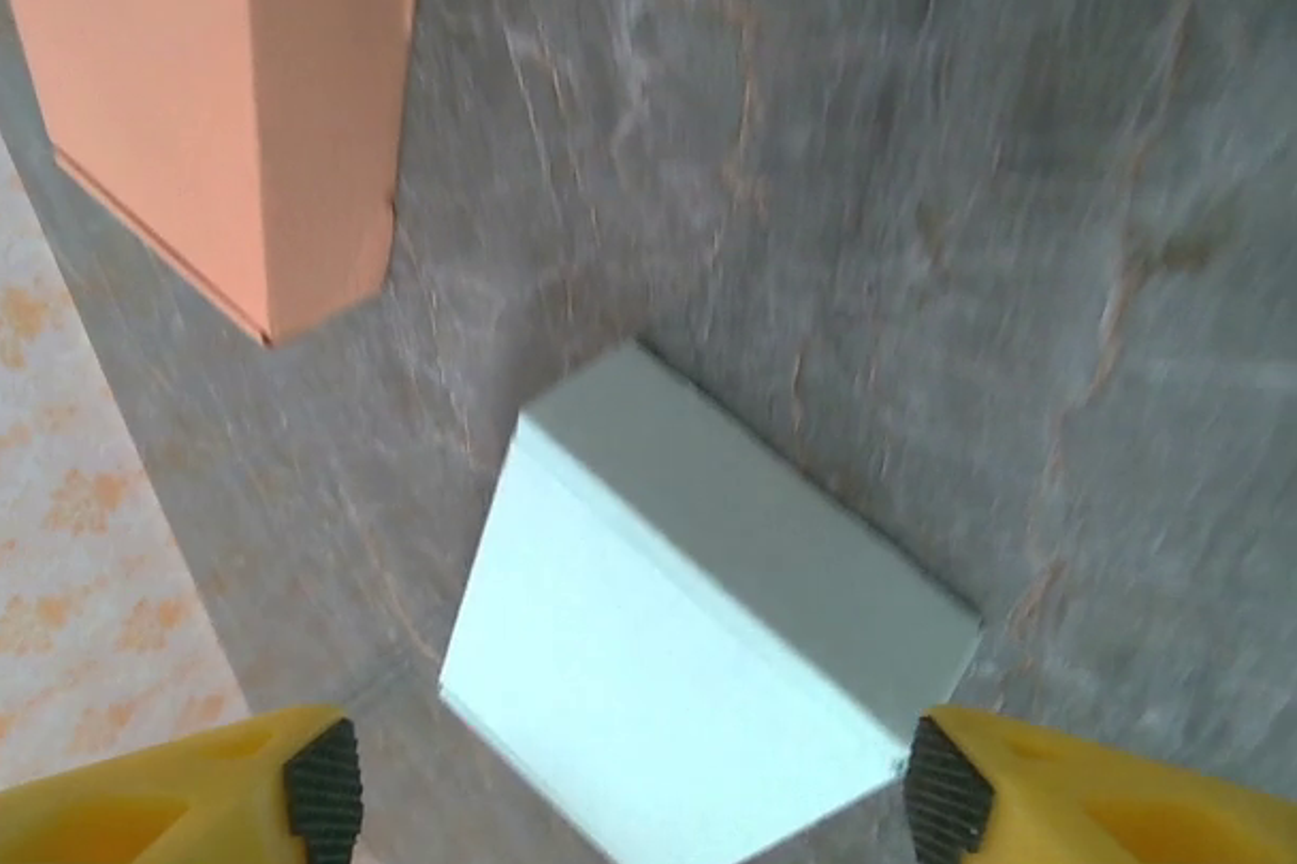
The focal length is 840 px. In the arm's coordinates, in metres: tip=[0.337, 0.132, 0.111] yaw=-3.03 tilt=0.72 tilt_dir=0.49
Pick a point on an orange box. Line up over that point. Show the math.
Orange box: at (220, 62)
Where the gripper would land: (964, 356)
Gap right in the image ≈ -0.152 m
Gap up in the image ≈ 0.035 m
Image right, in the arm's axes = (cos(yaw), sin(yaw)) = (cos(-3.03), sin(-3.03)) = (-0.994, -0.111)
Image up, in the arm's axes = (-sin(yaw), cos(yaw)) = (0.111, -0.994)
Move = gap right × image right + gap up × image up = -0.152 × (-0.994, -0.111) + 0.035 × (0.111, -0.994) = (0.155, -0.018) m
New position = tip + move = (0.337, 0.132) + (0.155, -0.018) = (0.492, 0.114) m
Distance to move = √(0.155² + (-0.018)²) = 0.156 m
Lined up already (within 0.02 m)? 0.156 ≥ 0.02, so no
